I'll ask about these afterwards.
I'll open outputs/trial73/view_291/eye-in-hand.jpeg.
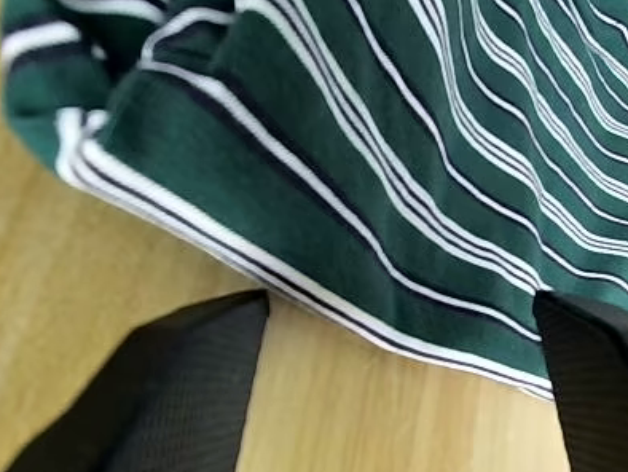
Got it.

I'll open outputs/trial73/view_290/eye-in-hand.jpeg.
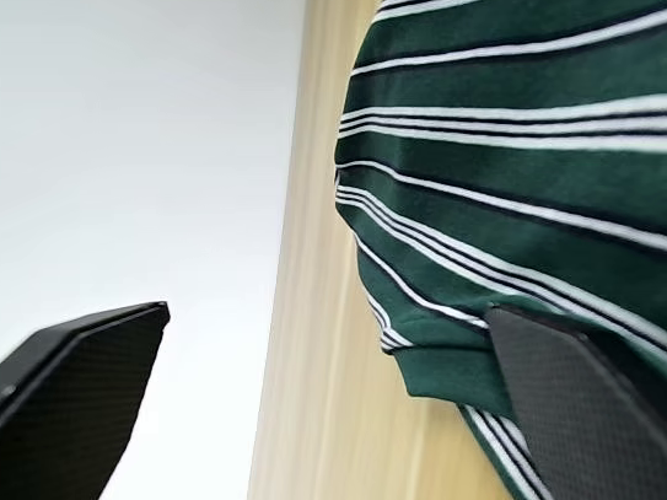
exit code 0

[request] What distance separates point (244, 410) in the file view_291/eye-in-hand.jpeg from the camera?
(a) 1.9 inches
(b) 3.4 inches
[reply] b
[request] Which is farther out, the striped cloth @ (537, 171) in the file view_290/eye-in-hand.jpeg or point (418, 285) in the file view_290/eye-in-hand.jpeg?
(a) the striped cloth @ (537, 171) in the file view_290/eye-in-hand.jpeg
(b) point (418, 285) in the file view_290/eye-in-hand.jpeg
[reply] b
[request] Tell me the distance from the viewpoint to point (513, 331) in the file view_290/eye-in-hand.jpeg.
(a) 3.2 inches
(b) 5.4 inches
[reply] a
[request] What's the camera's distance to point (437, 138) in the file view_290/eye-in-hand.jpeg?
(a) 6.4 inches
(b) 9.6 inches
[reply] a
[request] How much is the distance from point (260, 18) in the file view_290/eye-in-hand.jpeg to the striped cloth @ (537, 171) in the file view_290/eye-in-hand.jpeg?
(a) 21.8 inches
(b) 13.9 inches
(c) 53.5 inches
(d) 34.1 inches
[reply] a
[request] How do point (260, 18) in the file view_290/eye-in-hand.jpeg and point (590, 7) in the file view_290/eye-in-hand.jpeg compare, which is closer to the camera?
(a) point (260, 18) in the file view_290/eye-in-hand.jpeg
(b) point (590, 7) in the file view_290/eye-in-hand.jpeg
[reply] b
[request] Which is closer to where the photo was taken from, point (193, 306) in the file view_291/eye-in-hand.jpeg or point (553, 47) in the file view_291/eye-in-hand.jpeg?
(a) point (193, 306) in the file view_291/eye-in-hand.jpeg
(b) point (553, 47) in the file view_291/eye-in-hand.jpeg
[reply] a
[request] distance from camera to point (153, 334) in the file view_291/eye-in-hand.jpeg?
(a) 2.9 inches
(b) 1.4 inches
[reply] a
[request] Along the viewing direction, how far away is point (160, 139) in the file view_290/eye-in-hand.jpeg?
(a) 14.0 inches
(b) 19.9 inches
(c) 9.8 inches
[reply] b
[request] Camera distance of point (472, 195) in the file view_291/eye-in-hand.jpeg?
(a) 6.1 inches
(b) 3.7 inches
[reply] a
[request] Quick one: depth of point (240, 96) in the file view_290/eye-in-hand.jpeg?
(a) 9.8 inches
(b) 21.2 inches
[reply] b
